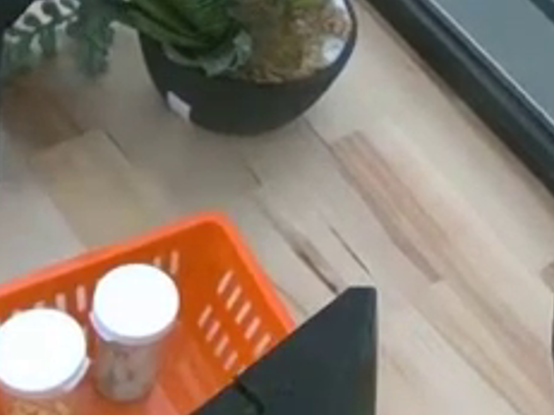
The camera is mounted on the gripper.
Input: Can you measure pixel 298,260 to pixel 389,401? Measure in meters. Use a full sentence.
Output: Pixel 389,401 lies at a distance from pixel 298,260 of about 0.075 meters.
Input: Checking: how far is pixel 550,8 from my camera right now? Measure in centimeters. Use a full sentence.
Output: The distance between the lens and pixel 550,8 is 201.5 centimeters.
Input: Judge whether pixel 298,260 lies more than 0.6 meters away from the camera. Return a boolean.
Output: False
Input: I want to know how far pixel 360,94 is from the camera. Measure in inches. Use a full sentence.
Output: Measured from the camera, pixel 360,94 is 16.8 inches away.
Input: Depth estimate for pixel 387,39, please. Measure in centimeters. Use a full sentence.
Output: Pixel 387,39 lies at roughly 45.7 centimeters from the camera.
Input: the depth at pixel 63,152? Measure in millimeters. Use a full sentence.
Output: The distance between the lens and pixel 63,152 is 364 millimeters.
